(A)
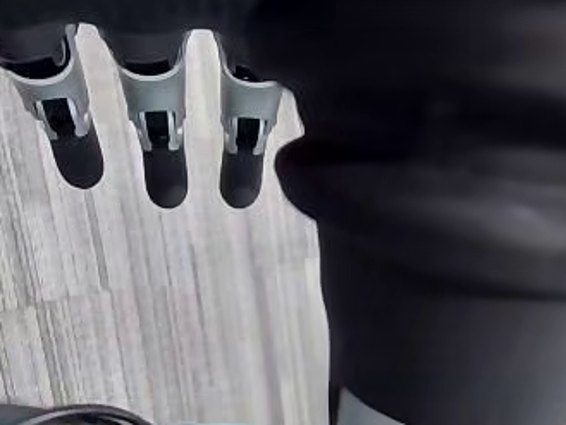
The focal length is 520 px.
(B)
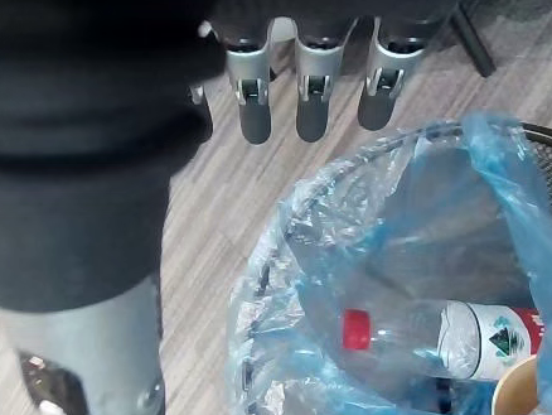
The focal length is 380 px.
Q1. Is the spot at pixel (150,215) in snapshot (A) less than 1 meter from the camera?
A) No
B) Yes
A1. B) Yes

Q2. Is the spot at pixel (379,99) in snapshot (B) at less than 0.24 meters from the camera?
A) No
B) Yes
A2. B) Yes

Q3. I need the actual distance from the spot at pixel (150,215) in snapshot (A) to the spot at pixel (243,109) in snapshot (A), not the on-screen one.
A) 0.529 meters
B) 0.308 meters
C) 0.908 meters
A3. A) 0.529 meters

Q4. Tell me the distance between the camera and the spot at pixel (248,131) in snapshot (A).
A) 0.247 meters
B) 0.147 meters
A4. B) 0.147 meters

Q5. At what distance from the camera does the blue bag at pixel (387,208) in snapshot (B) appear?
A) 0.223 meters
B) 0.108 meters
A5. A) 0.223 meters

